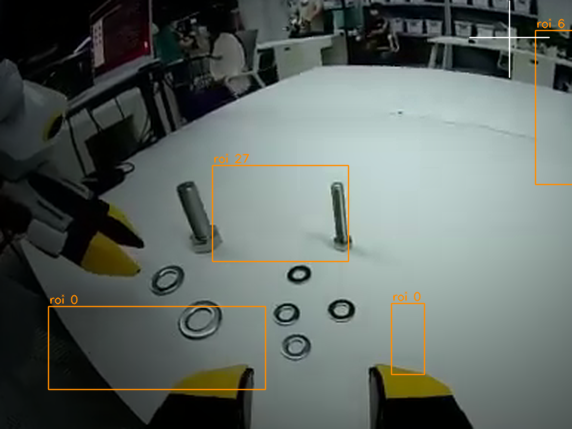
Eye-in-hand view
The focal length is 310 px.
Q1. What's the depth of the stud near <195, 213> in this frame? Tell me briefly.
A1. About 285mm.

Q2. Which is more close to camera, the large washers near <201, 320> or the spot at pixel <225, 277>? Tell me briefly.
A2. Looks like the large washers near <201, 320>.

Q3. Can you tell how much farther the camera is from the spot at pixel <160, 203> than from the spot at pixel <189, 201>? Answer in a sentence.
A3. The spot at pixel <160, 203> is 132mm farther back.

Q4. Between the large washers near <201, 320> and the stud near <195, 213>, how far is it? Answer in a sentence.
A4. That's roughly 102mm.

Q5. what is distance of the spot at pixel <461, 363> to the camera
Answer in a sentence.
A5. The depth is 157mm.

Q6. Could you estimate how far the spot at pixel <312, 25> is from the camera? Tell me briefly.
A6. 4107mm from the camera.

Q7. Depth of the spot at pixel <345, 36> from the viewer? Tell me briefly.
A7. Depth: 3656mm.

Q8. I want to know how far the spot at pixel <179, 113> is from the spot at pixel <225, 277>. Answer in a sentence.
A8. My estimate is 2470mm.

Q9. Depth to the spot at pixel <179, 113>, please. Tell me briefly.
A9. Around 2405mm.

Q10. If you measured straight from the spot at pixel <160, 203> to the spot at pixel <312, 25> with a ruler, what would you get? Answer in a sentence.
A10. It comes to 4706mm.

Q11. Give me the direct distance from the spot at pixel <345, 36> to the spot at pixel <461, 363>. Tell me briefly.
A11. Close to 4355mm.

